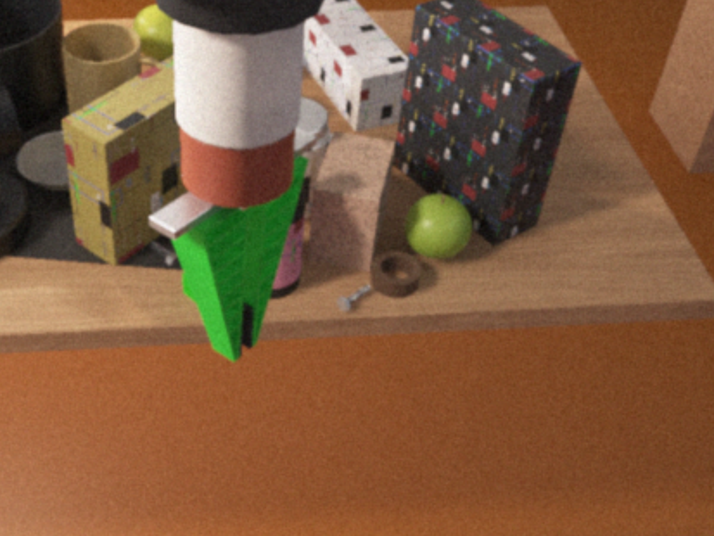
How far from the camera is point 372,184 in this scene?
0.997 metres

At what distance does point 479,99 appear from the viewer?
3.335 ft

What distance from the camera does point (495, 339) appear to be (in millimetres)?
2035

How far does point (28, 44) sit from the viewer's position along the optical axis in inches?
43.06

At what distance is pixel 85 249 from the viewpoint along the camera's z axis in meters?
1.028

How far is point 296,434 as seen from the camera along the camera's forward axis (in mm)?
1820

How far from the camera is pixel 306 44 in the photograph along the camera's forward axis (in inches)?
50.57

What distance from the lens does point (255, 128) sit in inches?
18.04
